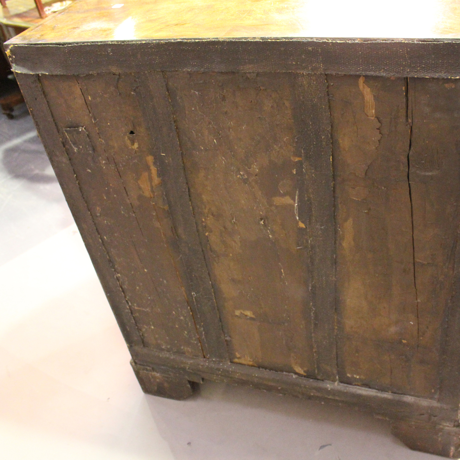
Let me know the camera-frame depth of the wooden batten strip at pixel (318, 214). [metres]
1.42 metres
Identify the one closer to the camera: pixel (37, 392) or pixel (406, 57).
pixel (406, 57)
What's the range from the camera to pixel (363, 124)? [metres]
1.30 metres
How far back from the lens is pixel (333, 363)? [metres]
1.64 metres
